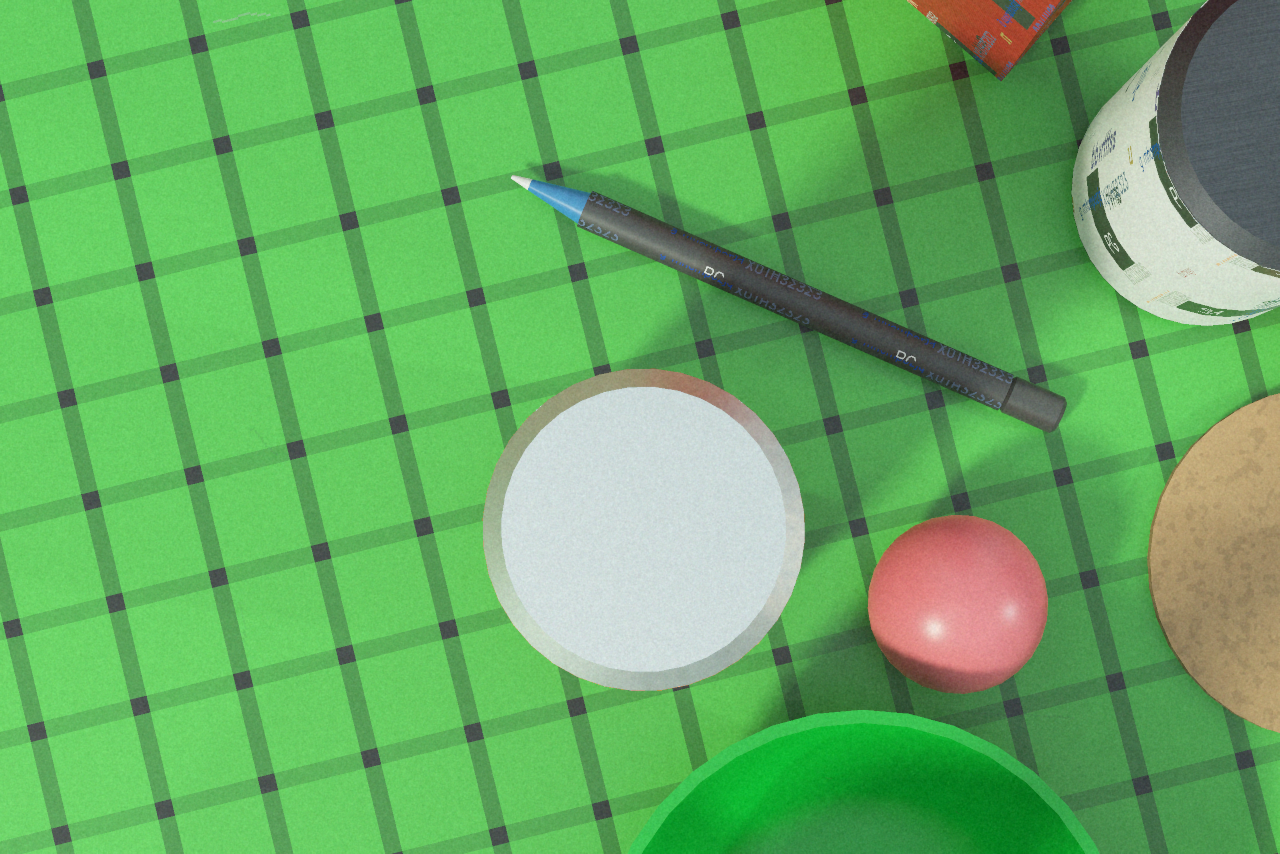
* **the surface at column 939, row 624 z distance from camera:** 63.6 centimeters
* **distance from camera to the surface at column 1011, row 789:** 64.0 centimeters
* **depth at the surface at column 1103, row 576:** 67.8 centimeters
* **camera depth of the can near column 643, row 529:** 55.7 centimeters
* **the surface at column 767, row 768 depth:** 65.1 centimeters
